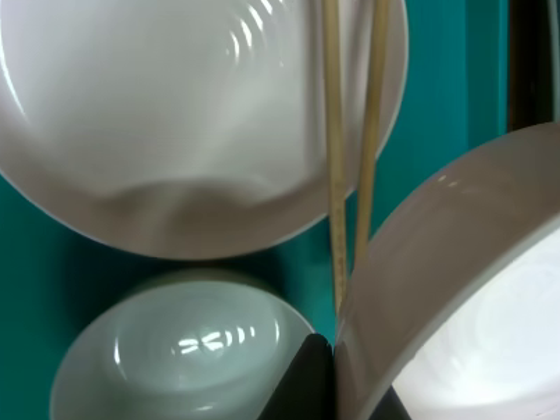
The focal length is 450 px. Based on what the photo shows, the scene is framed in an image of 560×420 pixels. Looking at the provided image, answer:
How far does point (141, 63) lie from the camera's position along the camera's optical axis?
0.663ft

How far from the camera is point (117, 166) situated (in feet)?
0.700

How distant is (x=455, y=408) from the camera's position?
0.401 ft

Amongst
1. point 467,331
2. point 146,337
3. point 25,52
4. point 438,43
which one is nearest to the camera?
point 467,331

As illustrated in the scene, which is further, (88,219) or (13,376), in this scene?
(13,376)

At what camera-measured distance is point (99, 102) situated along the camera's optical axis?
0.204m

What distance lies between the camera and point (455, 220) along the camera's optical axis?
69 millimetres

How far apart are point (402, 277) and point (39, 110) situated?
0.184m

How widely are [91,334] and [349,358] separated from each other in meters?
0.156

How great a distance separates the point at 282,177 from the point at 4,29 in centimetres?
12.7

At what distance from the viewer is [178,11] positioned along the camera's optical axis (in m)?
0.198

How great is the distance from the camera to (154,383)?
254 millimetres

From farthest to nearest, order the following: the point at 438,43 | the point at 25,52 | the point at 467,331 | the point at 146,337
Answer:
the point at 146,337
the point at 438,43
the point at 25,52
the point at 467,331

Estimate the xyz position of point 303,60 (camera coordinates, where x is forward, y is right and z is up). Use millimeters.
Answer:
(210, 11, 70)

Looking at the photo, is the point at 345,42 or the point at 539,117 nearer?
the point at 345,42

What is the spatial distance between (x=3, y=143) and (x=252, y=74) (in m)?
0.105

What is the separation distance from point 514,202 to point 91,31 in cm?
19.0

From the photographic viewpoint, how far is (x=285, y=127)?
21.8 cm

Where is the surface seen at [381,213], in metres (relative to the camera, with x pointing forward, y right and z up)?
(0.248, 0.057, -0.002)

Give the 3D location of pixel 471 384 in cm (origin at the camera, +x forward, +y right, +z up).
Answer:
(12.0, 5.3, -4.8)

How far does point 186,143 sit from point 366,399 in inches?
6.77

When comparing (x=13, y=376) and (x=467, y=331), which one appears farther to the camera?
(x=13, y=376)

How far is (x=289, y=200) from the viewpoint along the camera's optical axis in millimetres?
224
